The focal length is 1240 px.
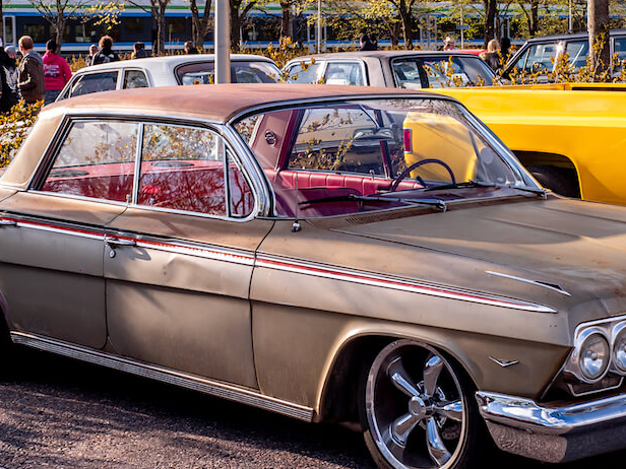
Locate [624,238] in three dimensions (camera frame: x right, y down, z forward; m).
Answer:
(1.22, 0.01, 4.84)

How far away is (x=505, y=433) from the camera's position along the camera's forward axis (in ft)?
13.7

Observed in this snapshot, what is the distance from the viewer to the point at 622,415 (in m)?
4.09

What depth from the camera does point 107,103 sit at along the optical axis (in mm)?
5856

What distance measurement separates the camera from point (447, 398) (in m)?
4.47

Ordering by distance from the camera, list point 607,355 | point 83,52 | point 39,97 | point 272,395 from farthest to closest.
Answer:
point 83,52 > point 39,97 > point 272,395 > point 607,355

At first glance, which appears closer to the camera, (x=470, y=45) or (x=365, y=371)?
(x=365, y=371)

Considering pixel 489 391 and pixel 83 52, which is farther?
pixel 83 52

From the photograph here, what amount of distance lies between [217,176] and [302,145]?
524mm

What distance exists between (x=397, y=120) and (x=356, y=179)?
0.36m

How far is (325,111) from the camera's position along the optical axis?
5.51 m

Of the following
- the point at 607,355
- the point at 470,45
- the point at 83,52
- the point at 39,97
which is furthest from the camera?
the point at 470,45

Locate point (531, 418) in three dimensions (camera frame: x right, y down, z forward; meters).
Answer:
(0.72, 0.60, 4.06)

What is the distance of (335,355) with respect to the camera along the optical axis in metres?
4.62

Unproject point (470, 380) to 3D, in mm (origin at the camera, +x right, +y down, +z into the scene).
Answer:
(549, 509, 4344)

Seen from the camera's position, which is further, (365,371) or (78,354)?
(78,354)

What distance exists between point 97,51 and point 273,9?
36756 millimetres

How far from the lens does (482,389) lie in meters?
4.22

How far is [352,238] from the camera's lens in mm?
4785

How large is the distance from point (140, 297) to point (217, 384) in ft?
1.77

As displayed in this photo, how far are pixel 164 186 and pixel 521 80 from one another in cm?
982

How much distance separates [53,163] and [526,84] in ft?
24.9

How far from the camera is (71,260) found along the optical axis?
562cm
